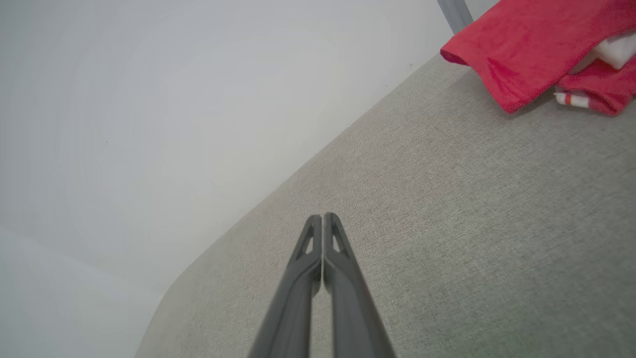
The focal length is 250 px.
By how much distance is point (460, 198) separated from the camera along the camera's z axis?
0.618 ft

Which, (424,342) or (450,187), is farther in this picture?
(450,187)

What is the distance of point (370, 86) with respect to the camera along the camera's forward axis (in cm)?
58.5

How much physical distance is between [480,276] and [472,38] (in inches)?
8.16

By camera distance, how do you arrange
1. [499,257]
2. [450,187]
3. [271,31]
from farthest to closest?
[271,31], [450,187], [499,257]

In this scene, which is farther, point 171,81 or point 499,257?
point 171,81

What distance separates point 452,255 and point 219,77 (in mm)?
558

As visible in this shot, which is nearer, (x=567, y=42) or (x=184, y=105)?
(x=567, y=42)

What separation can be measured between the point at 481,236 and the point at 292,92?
505 mm

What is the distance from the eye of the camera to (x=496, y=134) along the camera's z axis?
0.661ft

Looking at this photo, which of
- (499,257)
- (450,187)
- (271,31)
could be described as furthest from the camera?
(271,31)

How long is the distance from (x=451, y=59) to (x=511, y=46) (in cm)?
5.2

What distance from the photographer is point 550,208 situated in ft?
0.474

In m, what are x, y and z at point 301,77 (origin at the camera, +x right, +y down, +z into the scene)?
(-0.035, -0.226, 0.563)

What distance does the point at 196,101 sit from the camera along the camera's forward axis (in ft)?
1.852

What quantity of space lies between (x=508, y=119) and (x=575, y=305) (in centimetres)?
14.6

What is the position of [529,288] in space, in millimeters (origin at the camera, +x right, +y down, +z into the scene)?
(117, 62, 131)

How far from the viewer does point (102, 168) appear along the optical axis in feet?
2.007

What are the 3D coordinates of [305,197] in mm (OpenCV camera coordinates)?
(-17, 31, 358)

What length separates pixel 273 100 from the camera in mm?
581

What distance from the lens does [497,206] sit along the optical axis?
0.548 ft

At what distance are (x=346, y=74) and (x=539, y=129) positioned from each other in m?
0.450

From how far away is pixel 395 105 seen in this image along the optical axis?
1.158 ft
